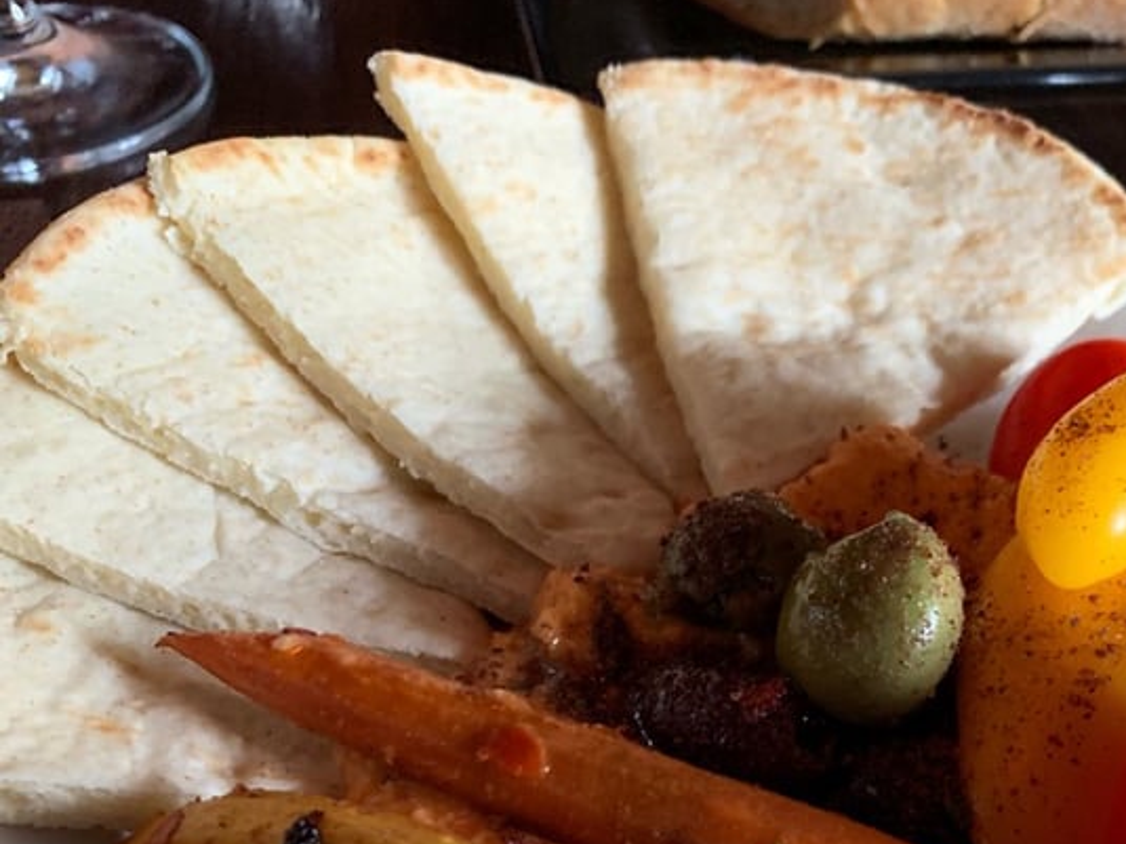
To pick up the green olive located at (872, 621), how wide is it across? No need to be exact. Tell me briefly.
The estimated width of the green olive located at (872, 621) is 22 mm.
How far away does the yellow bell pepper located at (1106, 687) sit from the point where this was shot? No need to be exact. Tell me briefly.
Looking through the camera, the yellow bell pepper located at (1106, 687) is about 288 mm away.
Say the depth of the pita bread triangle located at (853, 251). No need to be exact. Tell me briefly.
The pita bread triangle located at (853, 251) lies at roughly 389 mm from the camera.
